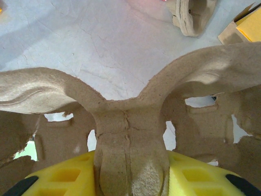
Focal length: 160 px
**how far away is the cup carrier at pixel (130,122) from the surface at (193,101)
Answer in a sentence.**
The distance separating the surface at (193,101) and the cup carrier at pixel (130,122) is roughly 291 millimeters.

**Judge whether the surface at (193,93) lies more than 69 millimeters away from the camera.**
yes

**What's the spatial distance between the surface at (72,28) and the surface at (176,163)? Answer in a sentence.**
The estimated distance from the surface at (176,163) to the surface at (72,28) is 393 millimeters.

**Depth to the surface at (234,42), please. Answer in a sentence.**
In camera coordinates, the surface at (234,42) has a depth of 312 millimeters.

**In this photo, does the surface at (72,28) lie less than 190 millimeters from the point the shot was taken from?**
no

